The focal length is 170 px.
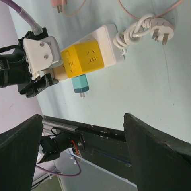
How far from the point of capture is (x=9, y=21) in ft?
2.674

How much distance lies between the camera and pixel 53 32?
0.524m

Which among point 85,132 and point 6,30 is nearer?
point 85,132

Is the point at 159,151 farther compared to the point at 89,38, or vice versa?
the point at 89,38

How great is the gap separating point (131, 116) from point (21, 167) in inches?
3.31

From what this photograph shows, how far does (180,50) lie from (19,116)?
79.0 centimetres

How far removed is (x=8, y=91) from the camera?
0.810 meters

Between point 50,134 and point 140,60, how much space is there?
2.120ft

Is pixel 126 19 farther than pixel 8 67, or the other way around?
pixel 126 19

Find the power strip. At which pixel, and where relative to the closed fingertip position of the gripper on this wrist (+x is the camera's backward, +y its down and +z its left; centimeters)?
[110,34], offset (-18.0, -13.5, -4.0)

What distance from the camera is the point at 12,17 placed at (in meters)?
0.748

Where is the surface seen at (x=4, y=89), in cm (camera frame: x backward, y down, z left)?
(-79.8, -3.0, 44.2)

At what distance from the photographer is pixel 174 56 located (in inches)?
10.96

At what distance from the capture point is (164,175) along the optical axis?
0.250ft

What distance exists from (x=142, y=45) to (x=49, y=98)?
50.4cm

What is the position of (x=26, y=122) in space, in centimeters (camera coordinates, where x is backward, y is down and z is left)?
(-11.2, 1.8, 4.7)

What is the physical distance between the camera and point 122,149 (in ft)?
1.477

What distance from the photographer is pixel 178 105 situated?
300 mm
